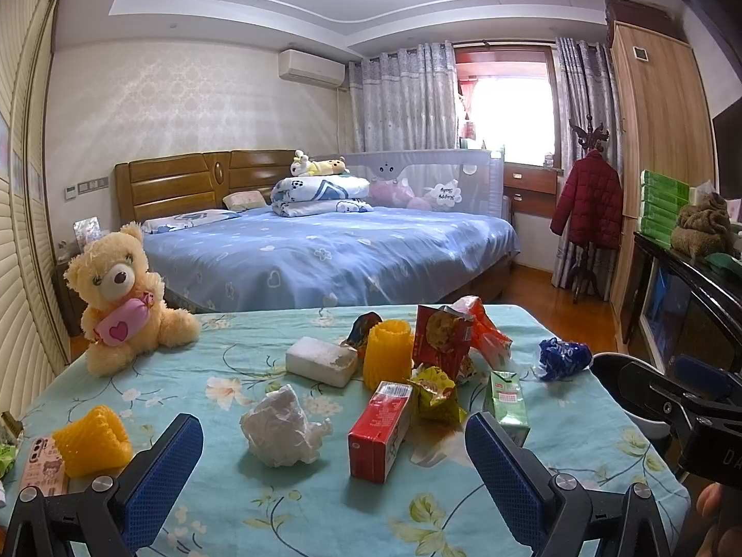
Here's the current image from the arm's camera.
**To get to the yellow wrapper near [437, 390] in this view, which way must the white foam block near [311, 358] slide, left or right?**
Right.

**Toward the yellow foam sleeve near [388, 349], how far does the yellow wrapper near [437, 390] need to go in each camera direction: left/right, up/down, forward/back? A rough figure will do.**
Left 43mm / up 39mm / forward 46mm.

